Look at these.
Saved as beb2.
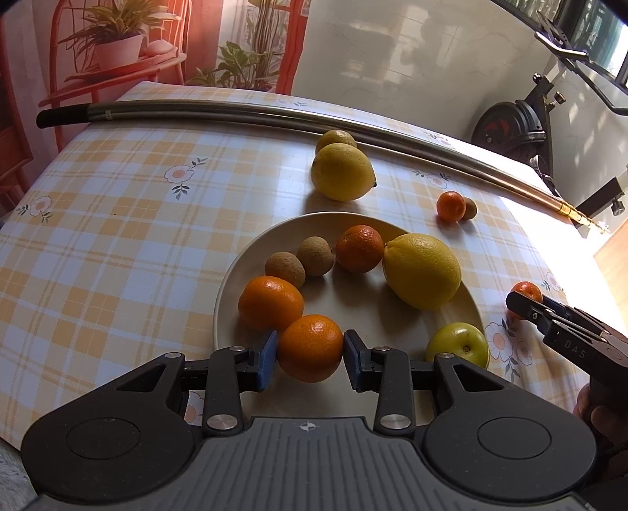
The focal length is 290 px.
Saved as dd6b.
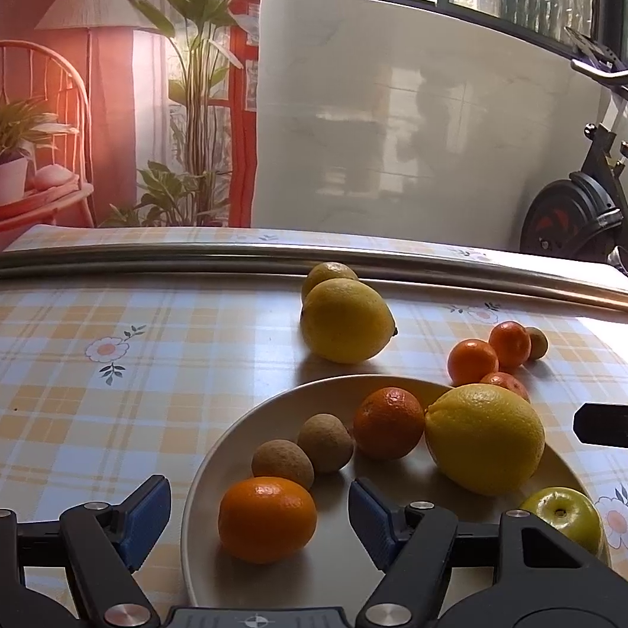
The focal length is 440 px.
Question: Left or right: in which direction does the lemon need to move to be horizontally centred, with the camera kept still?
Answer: left

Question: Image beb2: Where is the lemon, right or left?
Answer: right

